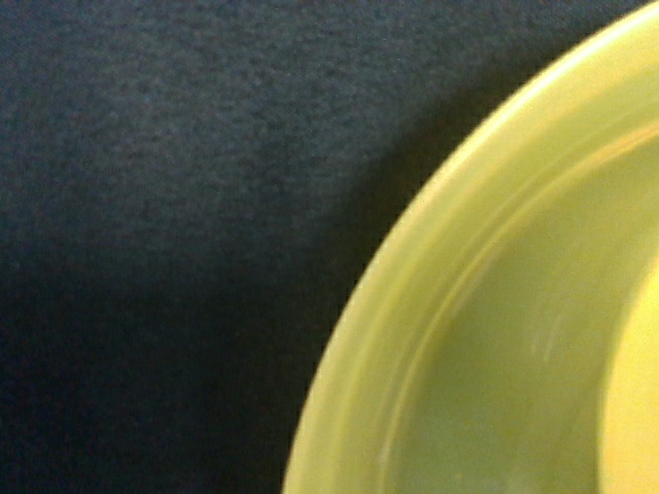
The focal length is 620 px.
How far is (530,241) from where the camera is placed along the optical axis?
0.338 ft

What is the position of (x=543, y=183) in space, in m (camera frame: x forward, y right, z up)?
(0.100, 0.034, 0.010)

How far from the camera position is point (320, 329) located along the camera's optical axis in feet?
0.347

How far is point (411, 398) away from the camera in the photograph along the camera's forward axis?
0.339 feet

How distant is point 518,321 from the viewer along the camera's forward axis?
103 mm

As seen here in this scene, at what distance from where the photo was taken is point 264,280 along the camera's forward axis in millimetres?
106

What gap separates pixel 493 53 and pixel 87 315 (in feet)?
0.266

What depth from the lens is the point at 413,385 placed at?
0.103 meters

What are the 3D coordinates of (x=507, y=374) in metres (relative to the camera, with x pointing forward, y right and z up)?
(0.104, 0.029, -0.021)

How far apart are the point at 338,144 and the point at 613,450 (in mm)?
67

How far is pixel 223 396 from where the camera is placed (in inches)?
4.17

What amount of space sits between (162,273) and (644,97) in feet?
0.266

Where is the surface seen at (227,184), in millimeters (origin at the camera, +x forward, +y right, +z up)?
(106, -18, 11)

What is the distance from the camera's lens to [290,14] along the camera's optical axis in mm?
106

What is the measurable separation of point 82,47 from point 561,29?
0.262ft

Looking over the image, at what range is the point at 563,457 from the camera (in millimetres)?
103

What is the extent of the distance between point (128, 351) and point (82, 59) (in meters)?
0.050

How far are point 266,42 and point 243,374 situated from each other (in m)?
0.056
